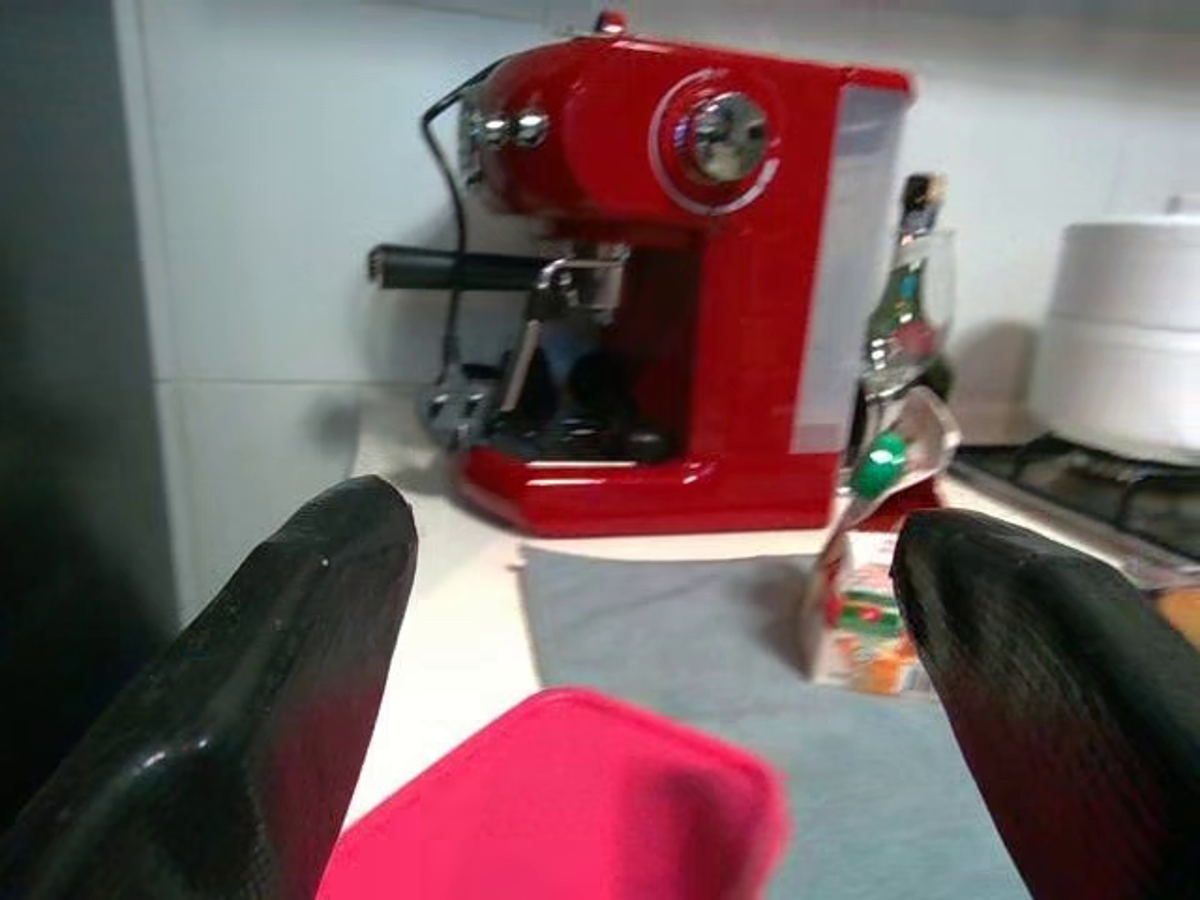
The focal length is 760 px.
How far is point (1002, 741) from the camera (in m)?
0.077
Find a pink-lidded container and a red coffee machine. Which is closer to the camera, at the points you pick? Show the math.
Pink-lidded container: at (585, 797), depth ≈ 15.8 cm
Red coffee machine: at (705, 186), depth ≈ 41.7 cm
Comparison: 15.8 < 41.7
Answer: pink-lidded container
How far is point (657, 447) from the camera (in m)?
0.471
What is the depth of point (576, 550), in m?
0.435
